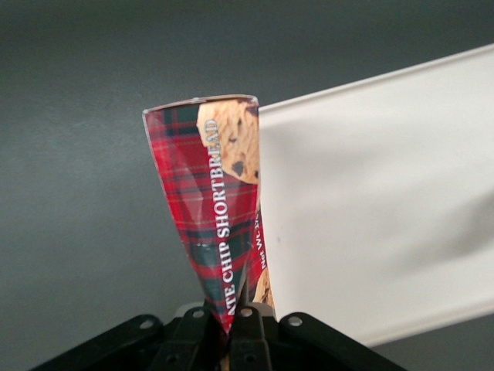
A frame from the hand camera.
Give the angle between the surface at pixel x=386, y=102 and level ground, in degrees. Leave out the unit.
0
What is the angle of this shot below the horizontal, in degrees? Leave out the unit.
81
